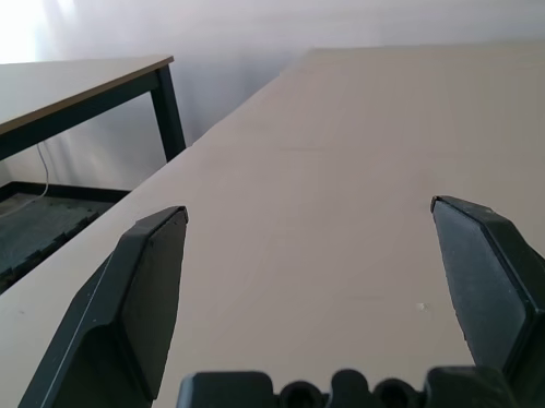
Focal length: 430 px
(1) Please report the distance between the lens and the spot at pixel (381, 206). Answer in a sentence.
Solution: From the lens, the spot at pixel (381, 206) is about 37.9 centimeters away.
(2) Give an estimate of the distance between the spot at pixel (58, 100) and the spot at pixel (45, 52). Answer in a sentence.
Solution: The 3D distance between the spot at pixel (58, 100) and the spot at pixel (45, 52) comes to 119.8 centimeters.
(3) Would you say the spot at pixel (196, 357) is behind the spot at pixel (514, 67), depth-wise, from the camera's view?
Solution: No
